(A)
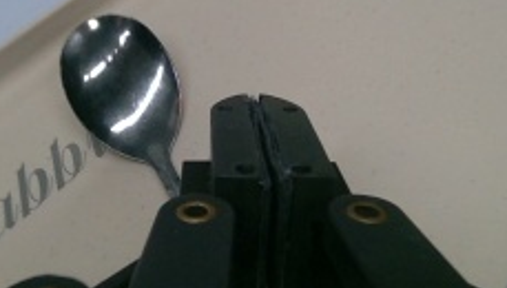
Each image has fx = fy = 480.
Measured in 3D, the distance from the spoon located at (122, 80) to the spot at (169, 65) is 1.7 cm.
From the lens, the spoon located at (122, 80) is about 14.8 cm away.
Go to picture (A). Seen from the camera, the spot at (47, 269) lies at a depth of 13.6 cm.
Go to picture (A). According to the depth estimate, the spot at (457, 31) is 16.8 cm from the camera.
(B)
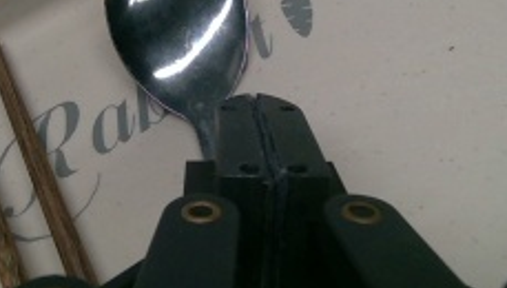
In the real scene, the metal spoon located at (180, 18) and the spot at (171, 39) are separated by 0.5 cm, point to point.
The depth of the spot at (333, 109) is 11.9 cm.
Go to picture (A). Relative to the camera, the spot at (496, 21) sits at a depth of 16.9 cm.
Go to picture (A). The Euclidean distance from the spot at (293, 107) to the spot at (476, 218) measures 6.9 cm.
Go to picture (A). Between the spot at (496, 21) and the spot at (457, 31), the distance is 1.4 cm.
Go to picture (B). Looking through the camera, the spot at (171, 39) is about 11.6 cm away.
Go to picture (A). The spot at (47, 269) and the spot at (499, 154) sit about 13.6 cm from each other.
